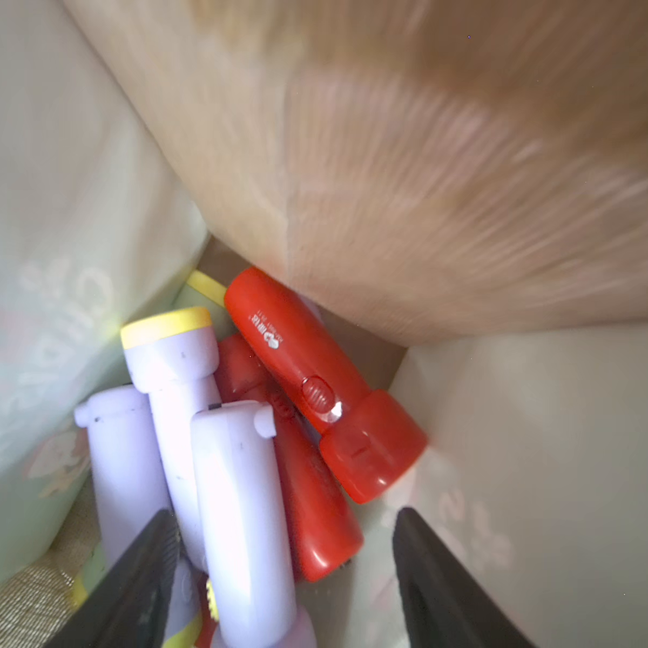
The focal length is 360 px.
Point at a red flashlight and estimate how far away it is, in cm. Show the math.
Pixel: (374, 441)
Edge pixels: (232, 282), (398, 477)
Size in the image = √((398 − 232)² + (477 − 282)²) = 256 px
True size ≈ 11.6 cm
Distance = focal length × true size / size in the image = 360 × 11.6 / 256 = 16.3 cm
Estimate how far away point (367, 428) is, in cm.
16.1
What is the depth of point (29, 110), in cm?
9.8
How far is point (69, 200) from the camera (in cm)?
12.2
